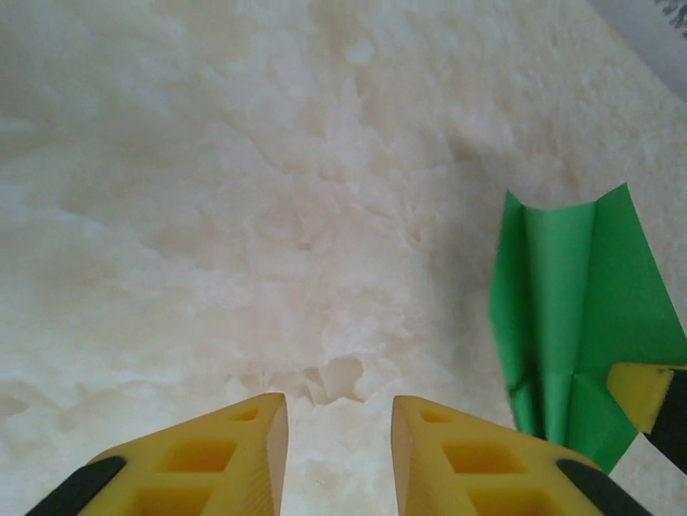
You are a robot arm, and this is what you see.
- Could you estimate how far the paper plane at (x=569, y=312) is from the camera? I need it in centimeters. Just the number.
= 24.3
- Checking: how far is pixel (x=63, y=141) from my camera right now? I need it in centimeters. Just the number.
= 17.5
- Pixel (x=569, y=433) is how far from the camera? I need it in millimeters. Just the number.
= 240
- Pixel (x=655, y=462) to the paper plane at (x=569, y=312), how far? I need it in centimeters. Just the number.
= 36.2
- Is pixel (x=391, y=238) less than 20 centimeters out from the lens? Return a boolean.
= false
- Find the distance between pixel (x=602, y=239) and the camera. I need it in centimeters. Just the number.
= 24.5
